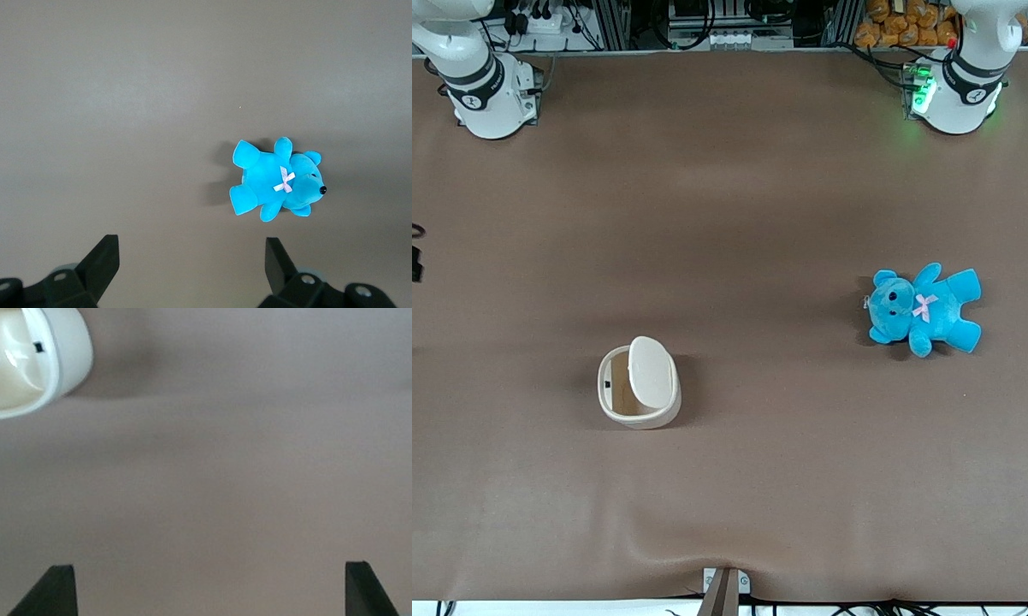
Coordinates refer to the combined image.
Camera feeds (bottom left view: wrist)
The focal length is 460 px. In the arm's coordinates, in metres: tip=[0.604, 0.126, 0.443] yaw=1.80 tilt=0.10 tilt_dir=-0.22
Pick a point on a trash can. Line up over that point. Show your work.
Trash can: at (8, 354)
Spot straight below the gripper: (252, 369)
Error right in the picture ≈ -0.261 m
Error up in the picture ≈ 0.036 m
Picture right, in the arm's axes = (cos(yaw), sin(yaw)) = (cos(1.80), sin(1.80)) = (-0.227, 0.974)
Picture up, in the arm's axes = (-sin(yaw), cos(yaw)) = (-0.974, -0.227)
Move = error right × picture right + error up × picture up = -0.261 × (-0.227, 0.974) + 0.036 × (-0.974, -0.227) = (0.024, -0.262) m
Target = tip + move = (0.604, 0.126) + (0.024, -0.262) = (0.628, -0.136) m
Length of the move = √(0.024² + (-0.262)²) = 0.263 m
Lined up to begin with (within 0.02 m)? 0.263 ≥ 0.02, so no
